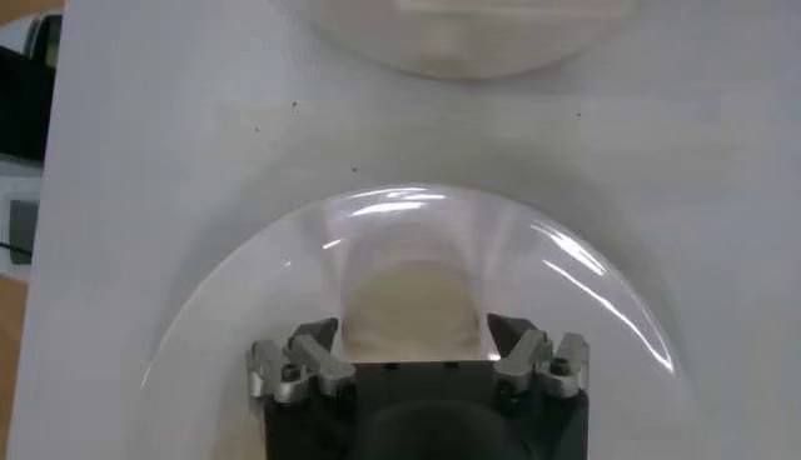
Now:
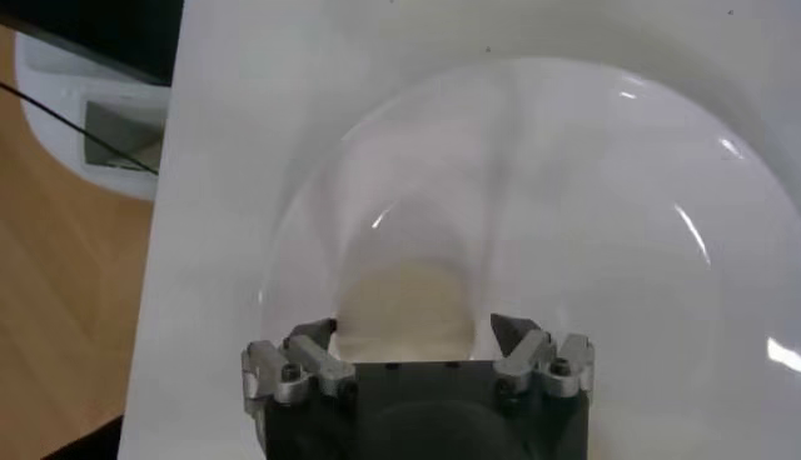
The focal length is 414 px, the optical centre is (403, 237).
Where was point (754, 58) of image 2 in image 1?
[602, 157]
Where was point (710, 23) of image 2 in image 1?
[559, 128]
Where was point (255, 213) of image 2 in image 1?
[129, 357]
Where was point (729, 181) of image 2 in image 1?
[588, 285]
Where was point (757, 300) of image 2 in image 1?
[633, 398]
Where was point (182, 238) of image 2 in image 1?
[50, 392]
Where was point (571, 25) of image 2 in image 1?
[430, 140]
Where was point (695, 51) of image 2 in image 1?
[549, 155]
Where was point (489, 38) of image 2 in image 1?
[353, 159]
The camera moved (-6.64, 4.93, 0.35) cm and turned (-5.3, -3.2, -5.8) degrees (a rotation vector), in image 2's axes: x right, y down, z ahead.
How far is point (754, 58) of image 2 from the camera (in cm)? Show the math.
In image 1: (602, 157)
Lens distortion: small
With the camera's turn undone = (602, 157) rotated by (5.3, 3.2, 5.8) degrees = (645, 136)
Parallax in x = 645 - 754 = -109 px
Pixels from centre = 645 - 403 = 242 px
Depth = (focal length · move right - pixels from centre · move ahead) / parallax = (414 · (-6.64) - 242 · 0.35) / (-109) = (-2748.96 - 84.7) / (-109) = -2833.66 / (-109) = 26.0 cm
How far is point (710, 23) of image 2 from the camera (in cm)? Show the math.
In image 1: (559, 128)
Lens distortion: small
With the camera's turn undone = (559, 128) rotated by (5.3, 3.2, 5.8) degrees = (604, 101)
Parallax in x = 604 - 710 = -106 px
Pixels from centre = 604 - 403 = 201 px
Depth = (focal length · move right - pixels from centre · move ahead) / parallax = (414 · (-6.64) - 201 · 0.35) / (-106) = (-2748.96 - 70.35) / (-106) = -2819.31 / (-106) = 26.6 cm
